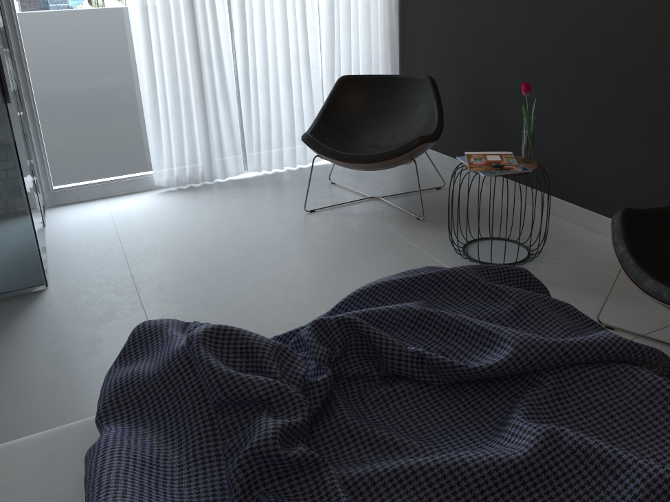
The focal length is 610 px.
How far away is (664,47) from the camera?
246 cm

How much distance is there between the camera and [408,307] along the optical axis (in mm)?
1201

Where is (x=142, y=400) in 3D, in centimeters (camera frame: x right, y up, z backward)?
(-34, -26, -109)

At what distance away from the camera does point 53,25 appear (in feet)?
11.3

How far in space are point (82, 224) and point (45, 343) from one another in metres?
1.29

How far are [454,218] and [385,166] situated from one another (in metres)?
0.47

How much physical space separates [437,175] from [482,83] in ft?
2.28

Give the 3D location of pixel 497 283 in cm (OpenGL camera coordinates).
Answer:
(35, -7, -133)

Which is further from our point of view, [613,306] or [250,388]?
[613,306]

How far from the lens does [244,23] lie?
3726mm

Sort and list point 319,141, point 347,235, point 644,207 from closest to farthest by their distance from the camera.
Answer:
point 644,207, point 347,235, point 319,141

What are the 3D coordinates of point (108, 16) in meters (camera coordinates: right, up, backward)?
(-1.37, 1.41, -3.55)

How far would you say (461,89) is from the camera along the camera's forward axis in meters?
3.76

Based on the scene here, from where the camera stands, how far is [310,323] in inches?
45.0

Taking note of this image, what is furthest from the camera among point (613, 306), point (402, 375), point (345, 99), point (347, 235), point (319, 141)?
point (345, 99)

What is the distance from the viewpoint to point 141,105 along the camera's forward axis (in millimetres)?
3818

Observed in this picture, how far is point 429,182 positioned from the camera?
12.7ft

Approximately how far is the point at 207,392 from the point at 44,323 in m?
1.72

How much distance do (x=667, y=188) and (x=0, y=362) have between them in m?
2.76

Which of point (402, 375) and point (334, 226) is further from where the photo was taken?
point (334, 226)

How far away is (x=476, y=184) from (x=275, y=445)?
3.13m

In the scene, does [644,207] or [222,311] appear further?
[644,207]

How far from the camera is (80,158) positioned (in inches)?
149
